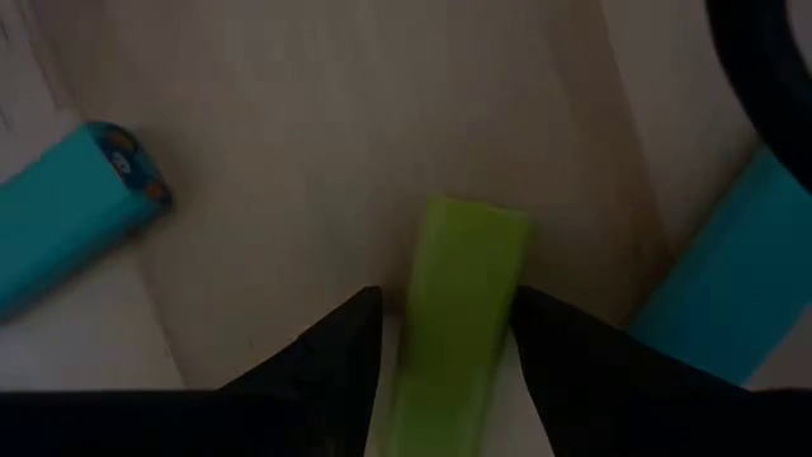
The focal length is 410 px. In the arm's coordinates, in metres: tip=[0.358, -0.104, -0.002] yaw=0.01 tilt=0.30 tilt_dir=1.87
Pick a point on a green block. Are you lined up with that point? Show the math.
Green block: pixel (466, 267)
Where the gripper would land: (446, 303)
Offset right in the picture ≈ 0.005 m
Offset up in the picture ≈ 0.012 m
Picture right, in the arm's axes = (cos(yaw), sin(yaw)) = (cos(0.01), sin(0.01)) = (1.000, 0.010)
Picture up, in the arm's axes = (-sin(yaw), cos(yaw)) = (-0.010, 1.000)
Move = offset right * picture right + offset up * picture up = 0.005 * (1.000, 0.010) + 0.012 * (-0.010, 1.000) = (0.005, 0.012) m
New position = tip + move = (0.358, -0.104) + (0.005, 0.012) = (0.363, -0.092) m
Length of the move = sqrt(0.005^2 + 0.012^2) = 0.013 m
Lined up (within 0.02 m)? 0.013 < 0.02, so yes
